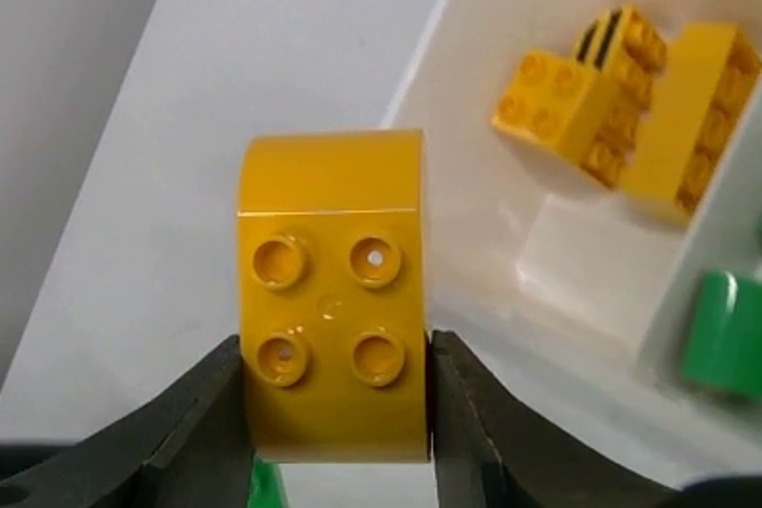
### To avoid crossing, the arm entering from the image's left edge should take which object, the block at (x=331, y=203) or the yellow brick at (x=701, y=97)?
the block

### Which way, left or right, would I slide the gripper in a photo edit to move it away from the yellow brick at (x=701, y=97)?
left

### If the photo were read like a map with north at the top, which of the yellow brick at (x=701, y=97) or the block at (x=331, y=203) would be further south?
the block

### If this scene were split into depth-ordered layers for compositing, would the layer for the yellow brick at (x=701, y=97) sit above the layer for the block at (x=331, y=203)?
no

